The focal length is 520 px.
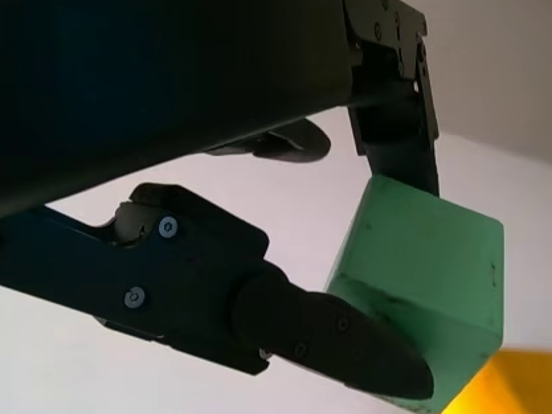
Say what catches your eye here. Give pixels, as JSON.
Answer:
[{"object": "green block", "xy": [424, 287]}]

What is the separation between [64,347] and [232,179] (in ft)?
0.569

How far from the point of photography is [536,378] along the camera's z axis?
204mm

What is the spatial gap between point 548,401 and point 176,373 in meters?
0.169

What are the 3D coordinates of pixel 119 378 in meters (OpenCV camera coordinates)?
(-0.074, 0.082, 0.249)

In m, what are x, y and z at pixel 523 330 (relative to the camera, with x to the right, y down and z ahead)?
(0.182, 0.091, 0.369)

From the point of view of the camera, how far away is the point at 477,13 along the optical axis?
0.535 metres

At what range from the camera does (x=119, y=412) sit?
0.777ft

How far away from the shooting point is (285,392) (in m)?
0.272

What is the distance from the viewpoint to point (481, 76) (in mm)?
582

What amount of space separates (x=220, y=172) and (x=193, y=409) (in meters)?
0.184

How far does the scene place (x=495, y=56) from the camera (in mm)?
567

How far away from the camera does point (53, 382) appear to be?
238 mm

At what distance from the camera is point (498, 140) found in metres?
0.639
